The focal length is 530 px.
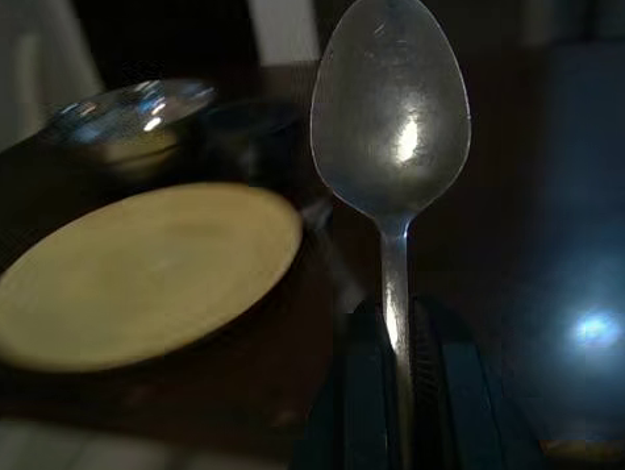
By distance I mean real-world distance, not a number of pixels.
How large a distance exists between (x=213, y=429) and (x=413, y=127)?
0.204 metres

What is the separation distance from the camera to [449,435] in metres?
0.070

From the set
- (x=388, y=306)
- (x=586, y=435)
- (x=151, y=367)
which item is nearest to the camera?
(x=388, y=306)

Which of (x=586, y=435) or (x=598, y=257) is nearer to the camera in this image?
(x=586, y=435)

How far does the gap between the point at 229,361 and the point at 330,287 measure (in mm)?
83

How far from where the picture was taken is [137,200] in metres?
0.477

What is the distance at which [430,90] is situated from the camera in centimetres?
12.1

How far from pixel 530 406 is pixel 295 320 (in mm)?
141

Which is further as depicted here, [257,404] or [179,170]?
[179,170]

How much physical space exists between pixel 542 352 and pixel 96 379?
24.4 centimetres

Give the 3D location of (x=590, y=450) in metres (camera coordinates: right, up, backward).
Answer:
(0.115, -0.090, -0.215)

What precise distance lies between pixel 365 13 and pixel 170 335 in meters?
0.242

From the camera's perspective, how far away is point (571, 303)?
0.294m

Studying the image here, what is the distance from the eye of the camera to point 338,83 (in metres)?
0.126

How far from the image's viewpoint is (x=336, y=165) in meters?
0.125

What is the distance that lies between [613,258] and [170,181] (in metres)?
0.371

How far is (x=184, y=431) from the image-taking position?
0.888ft

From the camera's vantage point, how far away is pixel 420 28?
4.86 inches

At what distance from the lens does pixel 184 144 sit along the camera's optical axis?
49.4 centimetres

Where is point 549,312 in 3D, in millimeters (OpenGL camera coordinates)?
(132, -43, -291)

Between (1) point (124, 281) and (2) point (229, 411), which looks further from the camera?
(1) point (124, 281)

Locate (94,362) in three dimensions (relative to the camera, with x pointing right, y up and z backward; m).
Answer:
(-0.122, -0.071, -0.301)

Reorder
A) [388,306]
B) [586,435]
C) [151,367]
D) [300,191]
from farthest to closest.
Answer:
[300,191] > [151,367] > [586,435] > [388,306]
